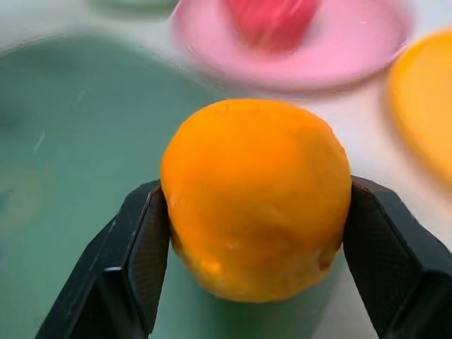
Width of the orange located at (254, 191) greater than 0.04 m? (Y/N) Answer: Y
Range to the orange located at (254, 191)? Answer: Close to 69 mm.
